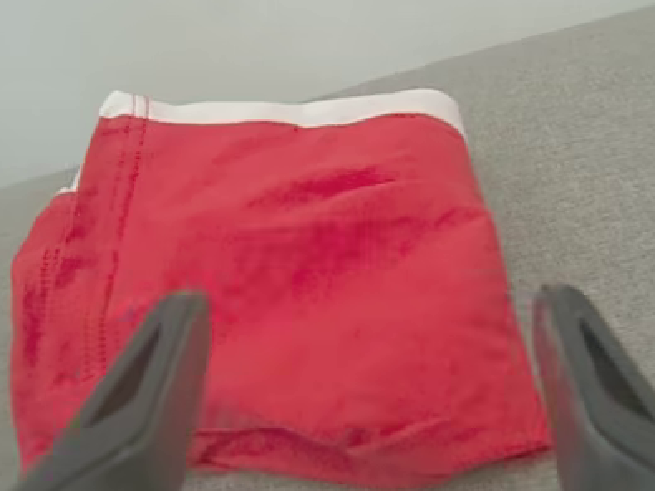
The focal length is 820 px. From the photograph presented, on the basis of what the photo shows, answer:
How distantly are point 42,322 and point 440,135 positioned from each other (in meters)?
0.150

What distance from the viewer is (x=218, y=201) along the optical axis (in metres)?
0.272

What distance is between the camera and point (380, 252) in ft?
0.819

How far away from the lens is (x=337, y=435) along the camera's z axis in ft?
0.648

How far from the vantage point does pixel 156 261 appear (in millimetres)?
260

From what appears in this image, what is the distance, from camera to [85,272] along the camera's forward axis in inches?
10.42

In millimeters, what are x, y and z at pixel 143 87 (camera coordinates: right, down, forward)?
(-144, -126, 665)

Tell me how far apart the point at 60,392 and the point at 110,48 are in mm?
464

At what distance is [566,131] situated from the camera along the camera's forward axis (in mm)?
332

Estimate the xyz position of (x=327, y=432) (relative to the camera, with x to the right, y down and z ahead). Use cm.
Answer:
(0.1, 4.6, 19.8)

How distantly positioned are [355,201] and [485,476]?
97 millimetres

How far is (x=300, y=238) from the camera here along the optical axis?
25.4cm

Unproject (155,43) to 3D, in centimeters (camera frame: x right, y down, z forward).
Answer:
(-13.1, -15.6, 64.8)

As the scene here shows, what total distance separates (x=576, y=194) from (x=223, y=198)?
0.128 m

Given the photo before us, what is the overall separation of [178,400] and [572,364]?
47 millimetres

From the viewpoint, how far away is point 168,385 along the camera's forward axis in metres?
0.093

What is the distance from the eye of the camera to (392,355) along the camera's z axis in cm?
21.2
